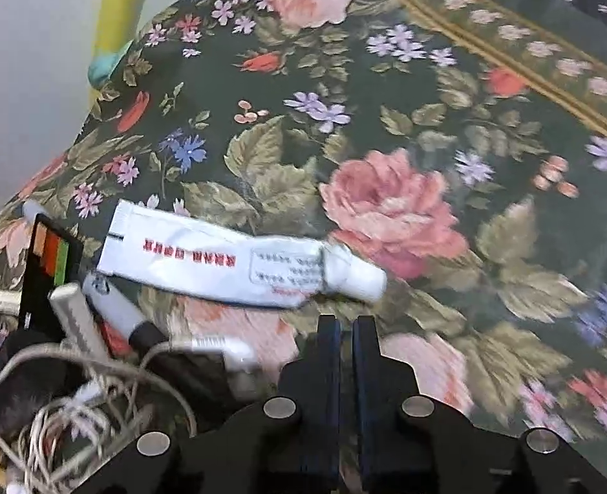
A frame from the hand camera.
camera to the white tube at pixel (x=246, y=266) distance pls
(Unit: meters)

0.14 meters

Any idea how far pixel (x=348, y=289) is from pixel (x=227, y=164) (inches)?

3 inches

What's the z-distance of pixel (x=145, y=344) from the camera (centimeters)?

13 centimeters

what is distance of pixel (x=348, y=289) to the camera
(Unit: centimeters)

14 centimeters

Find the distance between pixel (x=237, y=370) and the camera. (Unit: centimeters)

13 centimeters

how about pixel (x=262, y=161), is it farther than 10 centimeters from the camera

yes

